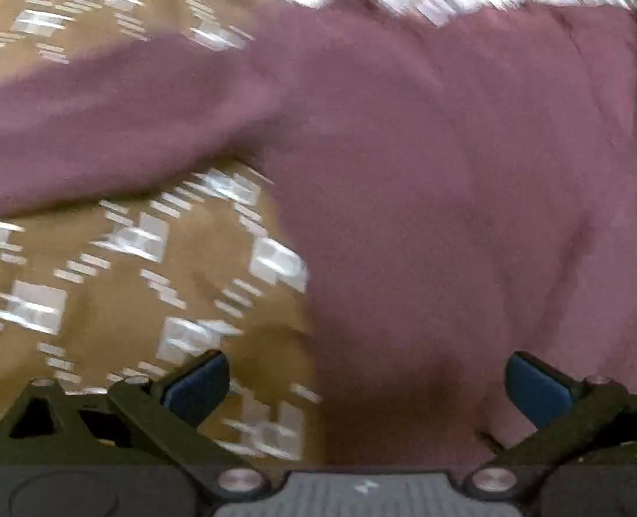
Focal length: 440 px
Q: Estimate depth: the surface at x=386, y=182.
A: 0.258 metres.
Q: Is the surface at x=587, y=20 nearer than 0.12 metres to the camera or not?
A: No.
Q: Estimate the camera's range to the surface at x=181, y=139.
A: 0.255 metres.
